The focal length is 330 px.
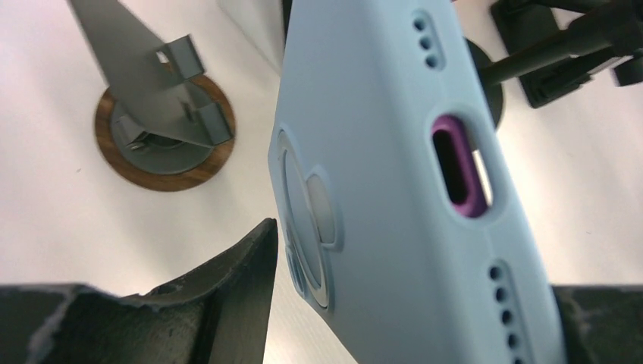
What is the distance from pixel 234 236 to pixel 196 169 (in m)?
0.056

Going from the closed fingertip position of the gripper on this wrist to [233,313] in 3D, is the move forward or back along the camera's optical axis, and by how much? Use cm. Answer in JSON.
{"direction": "back", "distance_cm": 7.4}

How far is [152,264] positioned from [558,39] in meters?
0.299

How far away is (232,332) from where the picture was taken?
7.4 cm

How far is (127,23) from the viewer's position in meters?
0.143

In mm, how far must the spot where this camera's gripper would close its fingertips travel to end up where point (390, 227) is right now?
92

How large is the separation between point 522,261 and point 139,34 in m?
0.177

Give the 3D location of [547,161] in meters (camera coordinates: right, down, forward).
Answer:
(0.223, -0.022, 0.328)

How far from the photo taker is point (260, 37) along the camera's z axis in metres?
0.260

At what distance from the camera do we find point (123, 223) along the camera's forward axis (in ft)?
0.738

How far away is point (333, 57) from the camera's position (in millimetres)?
65

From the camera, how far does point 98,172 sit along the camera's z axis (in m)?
0.224

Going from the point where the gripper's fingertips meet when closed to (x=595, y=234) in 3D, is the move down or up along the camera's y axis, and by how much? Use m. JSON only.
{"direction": "down", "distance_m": 0.035}

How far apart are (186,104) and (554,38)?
8.69 inches

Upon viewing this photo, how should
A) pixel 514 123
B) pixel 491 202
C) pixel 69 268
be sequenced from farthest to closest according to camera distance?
1. pixel 514 123
2. pixel 69 268
3. pixel 491 202

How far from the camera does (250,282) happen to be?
0.092 meters

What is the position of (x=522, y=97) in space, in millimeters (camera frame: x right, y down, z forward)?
(196, -86, 327)

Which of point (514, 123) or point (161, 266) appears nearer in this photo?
point (161, 266)

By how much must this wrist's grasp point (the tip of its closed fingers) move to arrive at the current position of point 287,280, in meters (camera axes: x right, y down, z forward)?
(-0.028, 0.055, 0.101)

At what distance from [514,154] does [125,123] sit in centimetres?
33.2

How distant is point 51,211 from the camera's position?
0.705ft

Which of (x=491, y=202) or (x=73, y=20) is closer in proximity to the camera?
(x=491, y=202)

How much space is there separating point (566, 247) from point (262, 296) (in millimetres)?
339

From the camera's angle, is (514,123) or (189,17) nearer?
(189,17)

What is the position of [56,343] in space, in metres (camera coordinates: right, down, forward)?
(-0.026, 0.015, 0.031)

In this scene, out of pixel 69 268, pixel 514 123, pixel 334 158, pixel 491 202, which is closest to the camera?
pixel 491 202

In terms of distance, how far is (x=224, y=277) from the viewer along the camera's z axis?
0.081 m
